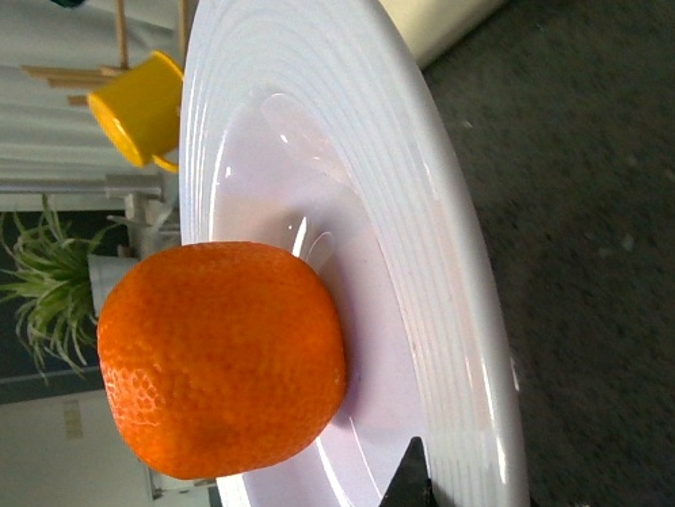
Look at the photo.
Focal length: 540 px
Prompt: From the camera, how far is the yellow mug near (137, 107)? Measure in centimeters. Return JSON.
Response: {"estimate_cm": 43.5}

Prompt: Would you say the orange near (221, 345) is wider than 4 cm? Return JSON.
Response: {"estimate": true}

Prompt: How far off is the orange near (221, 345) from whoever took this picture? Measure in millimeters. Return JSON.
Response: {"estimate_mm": 132}

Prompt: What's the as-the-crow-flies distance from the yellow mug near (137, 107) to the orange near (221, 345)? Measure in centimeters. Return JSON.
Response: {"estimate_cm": 39.1}

